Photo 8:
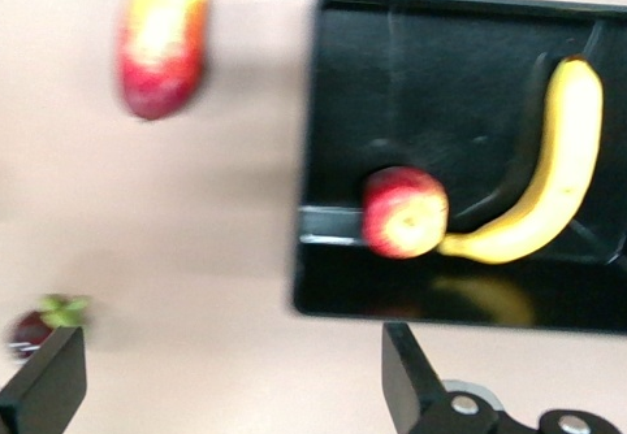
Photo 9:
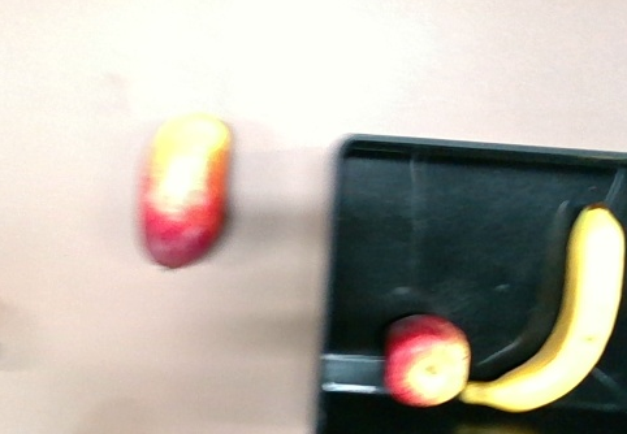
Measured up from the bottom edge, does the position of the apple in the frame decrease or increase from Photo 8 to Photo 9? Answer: Decrease
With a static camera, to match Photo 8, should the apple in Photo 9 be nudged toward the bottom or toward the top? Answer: Toward the top
